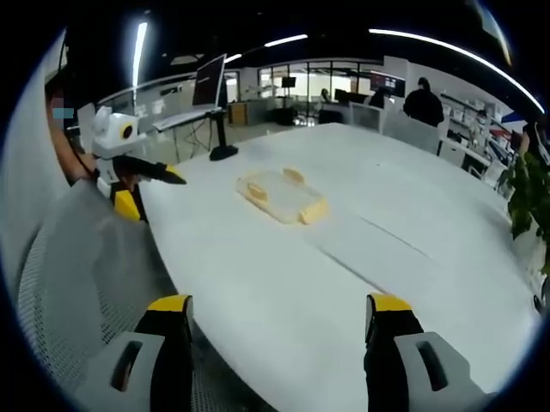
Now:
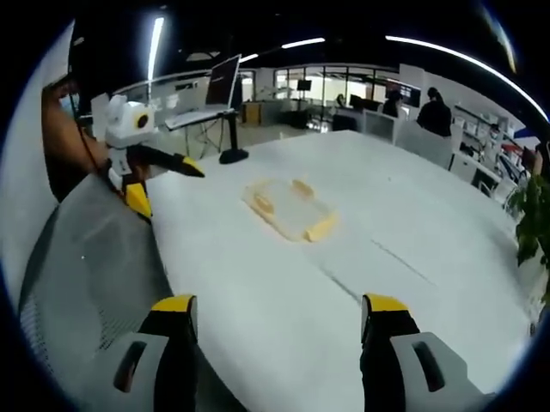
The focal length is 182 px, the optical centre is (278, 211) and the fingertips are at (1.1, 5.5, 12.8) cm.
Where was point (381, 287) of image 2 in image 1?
[381, 263]
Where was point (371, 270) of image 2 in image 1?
[368, 248]
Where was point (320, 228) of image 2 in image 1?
[313, 211]
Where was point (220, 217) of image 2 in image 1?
[214, 209]
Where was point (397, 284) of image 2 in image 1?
[396, 260]
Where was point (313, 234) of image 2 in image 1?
[307, 217]
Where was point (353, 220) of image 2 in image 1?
[345, 202]
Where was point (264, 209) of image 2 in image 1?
[257, 197]
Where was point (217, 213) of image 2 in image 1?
[211, 205]
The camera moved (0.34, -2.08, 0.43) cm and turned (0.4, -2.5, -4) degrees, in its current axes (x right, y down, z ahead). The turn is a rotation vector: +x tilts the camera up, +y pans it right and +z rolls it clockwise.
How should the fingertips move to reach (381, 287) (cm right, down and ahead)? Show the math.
Match in image 1: (381, 263)
Lens distortion: too large to triangulate
Depth by eye ≈ 20.3 cm
Right of the camera ≈ 14.1 cm
Down from the camera ≈ 10.3 cm
From the fingertips = (right, down, depth) - fingertips = (14.1, 10.3, 20.3) - (1.1, 5.5, 12.8) = (13.0, 4.8, 7.5) cm
Between the fingers? no
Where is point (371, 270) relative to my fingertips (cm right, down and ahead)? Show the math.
Match in image 1: (368, 248)
Lens distortion: too large to triangulate
Depth by eye ≈ 22.7 cm
Right of the camera ≈ 13.4 cm
Down from the camera ≈ 8.5 cm
From the fingertips = (right, down, depth) - fingertips = (13.4, 8.5, 22.7) - (1.1, 5.5, 12.8) = (12.3, 3.0, 9.9) cm
Between the fingers? no
